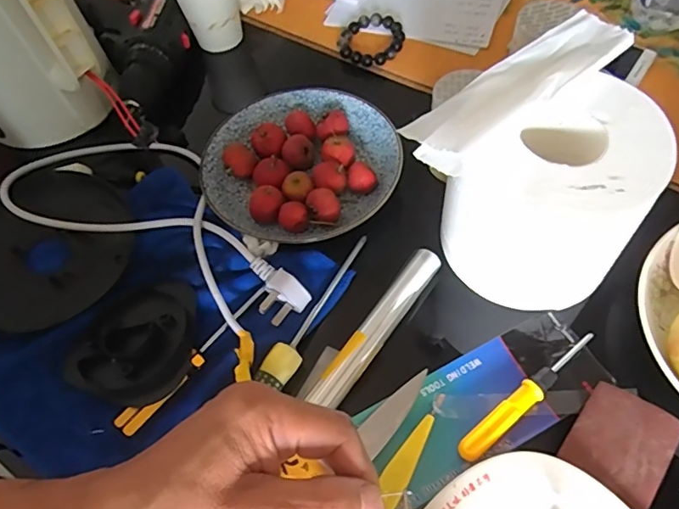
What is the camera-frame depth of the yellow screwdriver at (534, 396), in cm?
37.8
